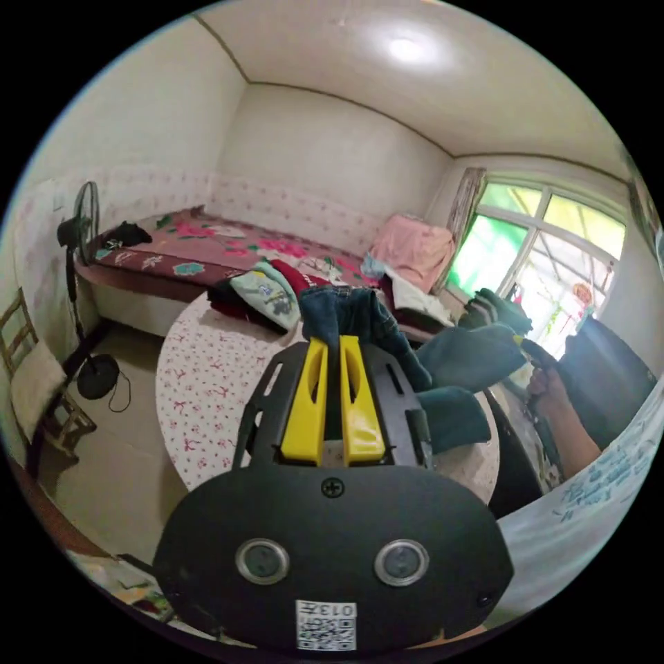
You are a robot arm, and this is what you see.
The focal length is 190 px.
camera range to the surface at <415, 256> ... 1.91 m
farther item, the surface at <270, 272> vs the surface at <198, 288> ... The surface at <198, 288>
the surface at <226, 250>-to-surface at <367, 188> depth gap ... 0.97 m
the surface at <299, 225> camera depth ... 2.36 m
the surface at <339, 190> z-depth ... 2.16 m
